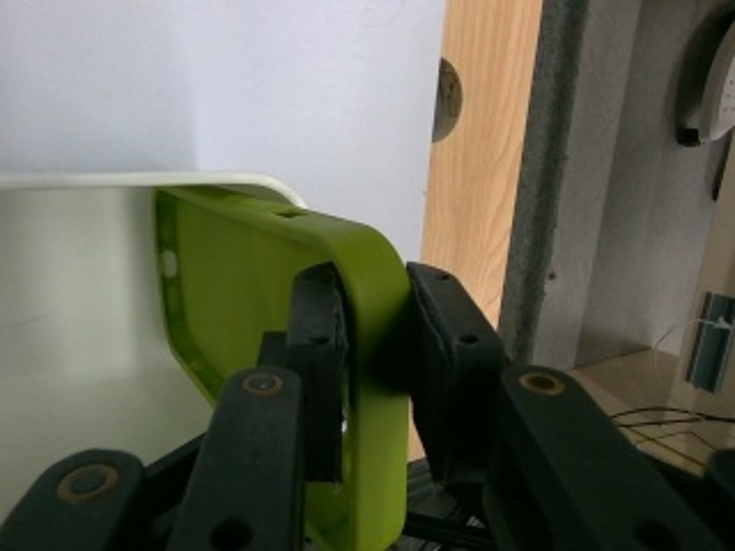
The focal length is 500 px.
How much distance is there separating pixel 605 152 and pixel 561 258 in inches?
11.81

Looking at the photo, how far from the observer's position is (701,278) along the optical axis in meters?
1.12

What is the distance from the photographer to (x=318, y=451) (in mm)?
79

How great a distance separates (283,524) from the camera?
0.157 feet

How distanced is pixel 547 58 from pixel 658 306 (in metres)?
0.97

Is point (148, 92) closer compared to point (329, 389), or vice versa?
point (329, 389)

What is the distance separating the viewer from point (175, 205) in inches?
7.82

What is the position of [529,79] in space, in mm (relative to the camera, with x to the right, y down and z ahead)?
(106, -129, 337)

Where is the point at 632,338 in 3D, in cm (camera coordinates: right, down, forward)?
(84.9, 20.4, 167.2)

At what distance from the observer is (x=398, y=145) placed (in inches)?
10.61

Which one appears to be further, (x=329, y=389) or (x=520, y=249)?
(x=520, y=249)

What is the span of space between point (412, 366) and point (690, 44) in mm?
1754

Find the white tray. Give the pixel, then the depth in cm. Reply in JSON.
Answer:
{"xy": [14, 345], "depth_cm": 18.6}

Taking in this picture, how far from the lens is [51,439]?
0.20 m

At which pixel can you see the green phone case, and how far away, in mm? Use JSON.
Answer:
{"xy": [377, 311], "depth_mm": 92}

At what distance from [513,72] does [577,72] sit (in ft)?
3.48

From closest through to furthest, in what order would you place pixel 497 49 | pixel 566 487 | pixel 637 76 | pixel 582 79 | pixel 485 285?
pixel 566 487 → pixel 497 49 → pixel 485 285 → pixel 582 79 → pixel 637 76

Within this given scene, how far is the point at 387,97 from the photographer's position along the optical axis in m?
0.26

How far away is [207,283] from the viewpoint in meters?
0.19
